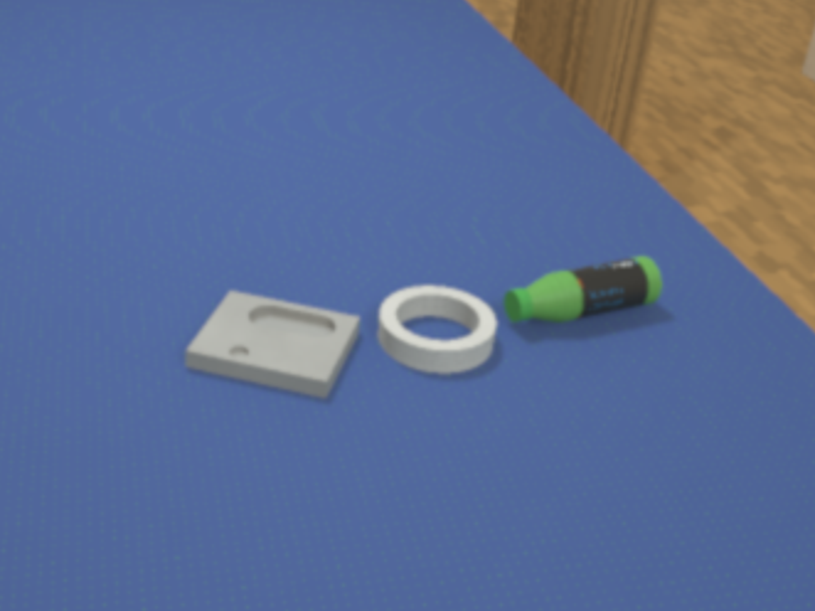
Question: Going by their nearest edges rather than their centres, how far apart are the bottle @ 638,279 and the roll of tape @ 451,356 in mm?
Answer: 22

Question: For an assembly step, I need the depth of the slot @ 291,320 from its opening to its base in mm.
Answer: 10

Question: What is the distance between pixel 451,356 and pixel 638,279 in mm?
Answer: 214

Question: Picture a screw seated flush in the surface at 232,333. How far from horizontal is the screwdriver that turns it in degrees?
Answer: 89

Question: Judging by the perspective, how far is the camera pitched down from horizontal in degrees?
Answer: 32

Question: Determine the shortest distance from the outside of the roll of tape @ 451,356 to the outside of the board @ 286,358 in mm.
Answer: 18

